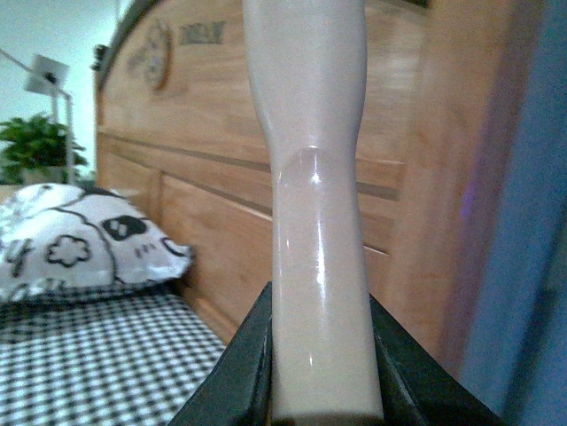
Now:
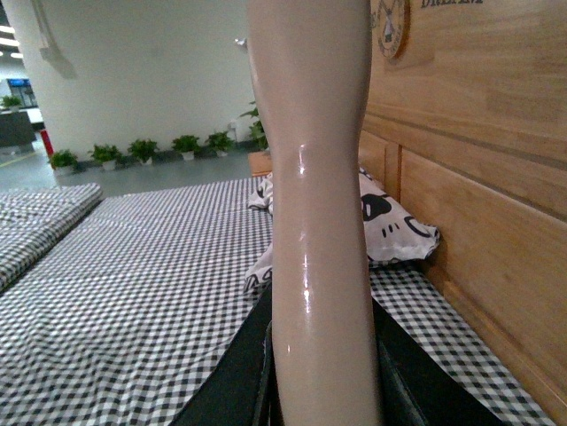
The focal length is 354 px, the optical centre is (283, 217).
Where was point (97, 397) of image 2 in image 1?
out of view
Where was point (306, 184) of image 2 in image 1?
moved
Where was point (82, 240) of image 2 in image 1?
out of view
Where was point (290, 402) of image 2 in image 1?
moved
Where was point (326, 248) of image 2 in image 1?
moved
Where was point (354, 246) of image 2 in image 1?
moved
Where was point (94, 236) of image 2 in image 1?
out of view
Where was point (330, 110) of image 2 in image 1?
moved
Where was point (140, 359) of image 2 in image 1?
out of view
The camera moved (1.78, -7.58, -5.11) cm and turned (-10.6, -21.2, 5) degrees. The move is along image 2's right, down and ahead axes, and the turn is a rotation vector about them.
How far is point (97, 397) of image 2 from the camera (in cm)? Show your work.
Same point in image 1: out of view, so can't triangulate
Depth by eye ~ 54.4 cm
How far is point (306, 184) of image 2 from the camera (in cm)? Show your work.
Same point in image 1: it moved, so can't triangulate
Depth by eye ~ 9.0 cm
